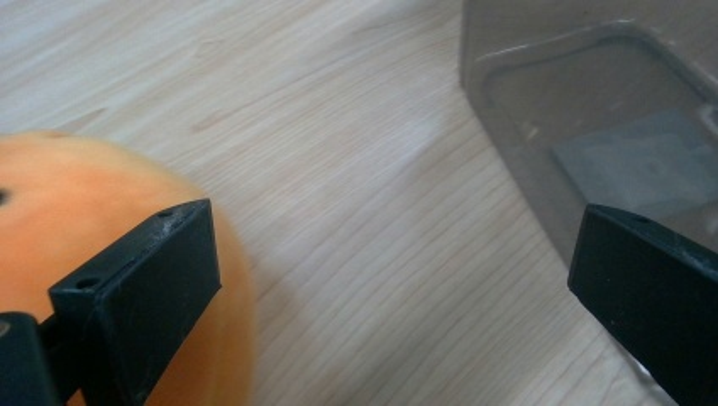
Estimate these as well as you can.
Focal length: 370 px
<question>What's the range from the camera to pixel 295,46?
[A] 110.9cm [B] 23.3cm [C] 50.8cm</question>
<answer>B</answer>
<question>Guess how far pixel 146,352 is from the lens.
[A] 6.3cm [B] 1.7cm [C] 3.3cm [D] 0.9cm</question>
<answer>A</answer>
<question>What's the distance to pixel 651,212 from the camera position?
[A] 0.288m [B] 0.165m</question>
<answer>B</answer>
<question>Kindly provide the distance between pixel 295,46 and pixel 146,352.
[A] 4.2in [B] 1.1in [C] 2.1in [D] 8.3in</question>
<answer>D</answer>
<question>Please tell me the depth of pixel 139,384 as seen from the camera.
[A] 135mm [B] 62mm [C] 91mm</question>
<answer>B</answer>
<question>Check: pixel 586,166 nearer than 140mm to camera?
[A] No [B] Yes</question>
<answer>A</answer>
